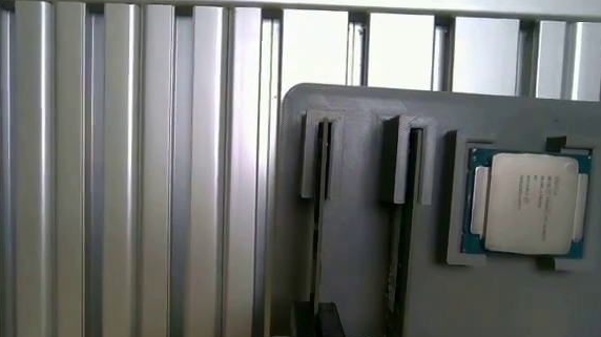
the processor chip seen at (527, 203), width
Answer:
~5.1 centimetres.
